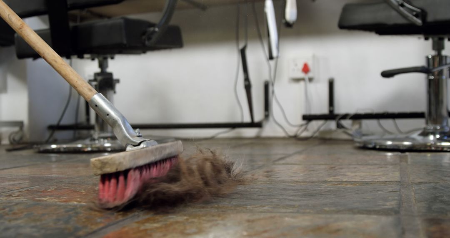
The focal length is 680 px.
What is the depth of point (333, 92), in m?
2.86
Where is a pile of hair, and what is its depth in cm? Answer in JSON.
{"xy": [191, 181], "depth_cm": 132.7}
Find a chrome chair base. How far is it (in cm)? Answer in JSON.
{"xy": [83, 146], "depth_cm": 234.3}
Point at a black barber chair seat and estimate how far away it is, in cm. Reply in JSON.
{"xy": [108, 38], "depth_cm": 221.1}
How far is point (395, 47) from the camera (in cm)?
276.2
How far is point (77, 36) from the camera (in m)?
2.30
